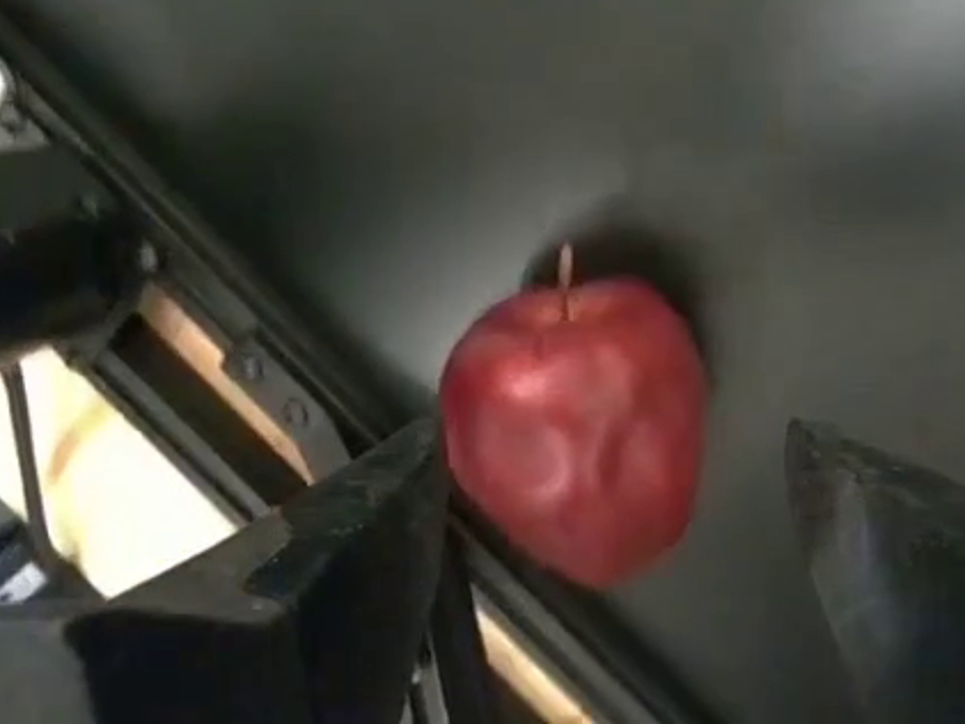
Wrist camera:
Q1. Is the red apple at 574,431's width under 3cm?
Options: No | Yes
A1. No

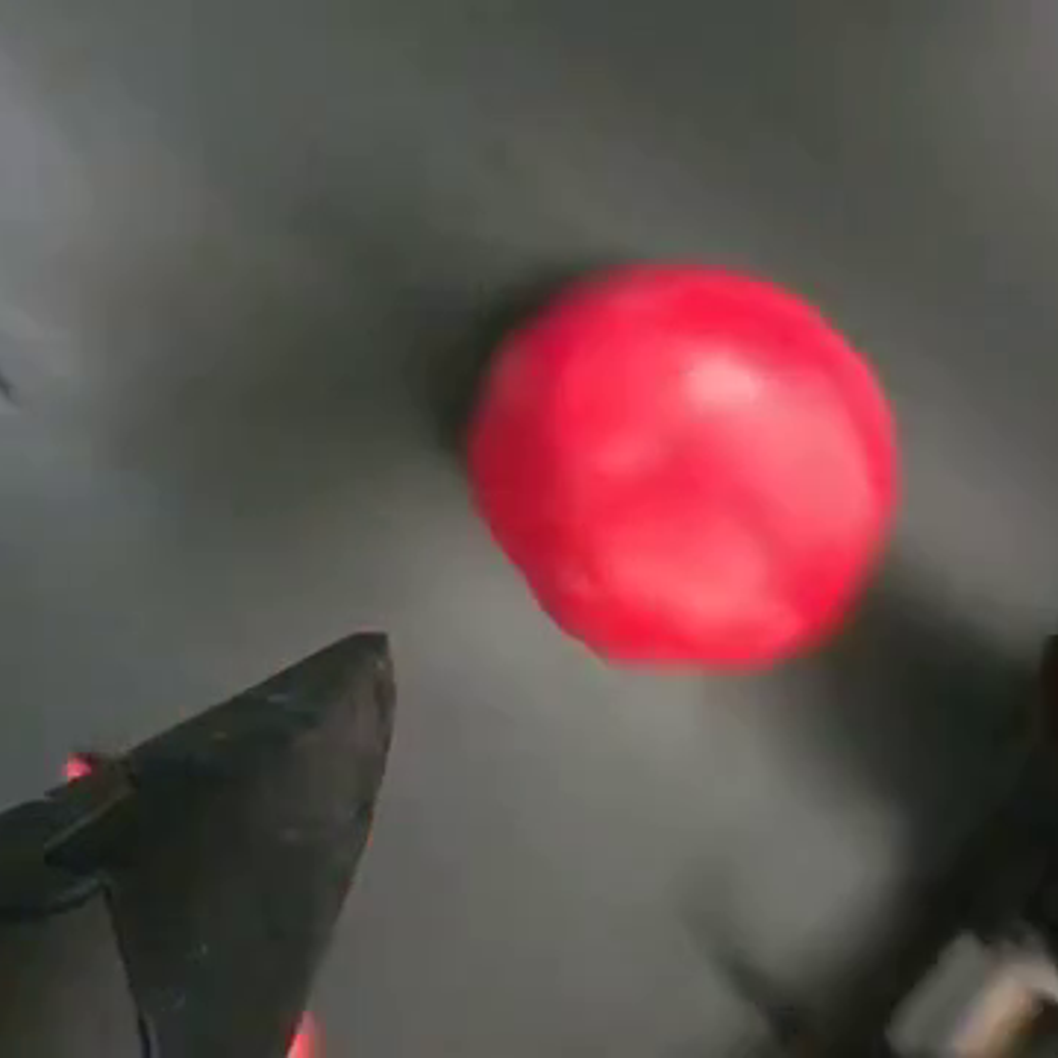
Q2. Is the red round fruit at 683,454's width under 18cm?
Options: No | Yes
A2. Yes

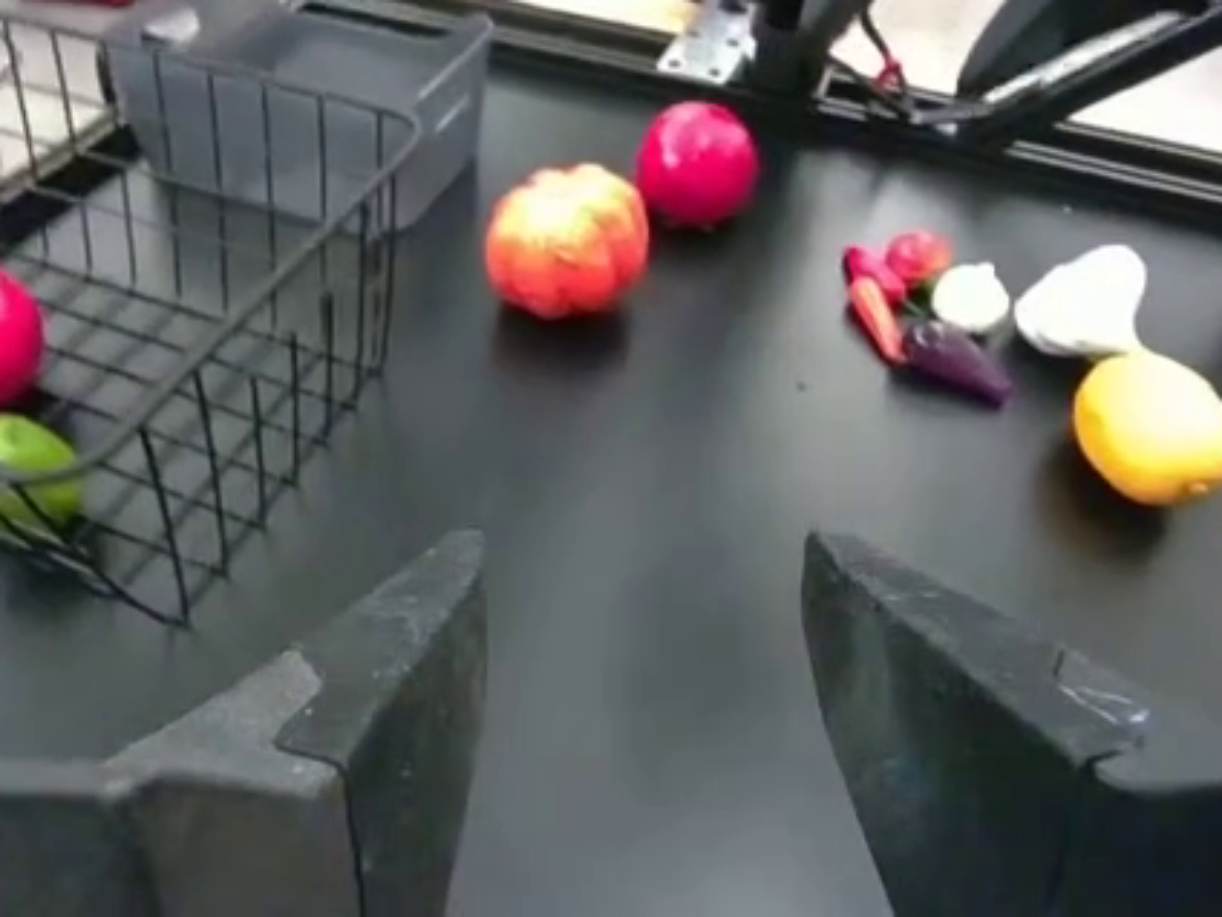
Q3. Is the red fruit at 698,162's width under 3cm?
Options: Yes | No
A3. No

